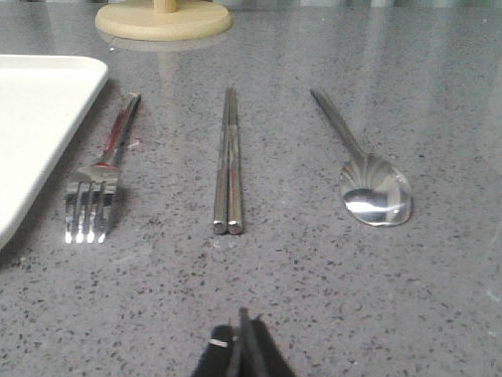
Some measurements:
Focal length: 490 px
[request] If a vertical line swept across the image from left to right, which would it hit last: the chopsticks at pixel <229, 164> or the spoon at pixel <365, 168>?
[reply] the spoon
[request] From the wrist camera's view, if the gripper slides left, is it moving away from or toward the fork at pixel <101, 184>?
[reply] toward
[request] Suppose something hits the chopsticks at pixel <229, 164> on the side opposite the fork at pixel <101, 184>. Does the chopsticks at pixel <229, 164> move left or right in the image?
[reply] left
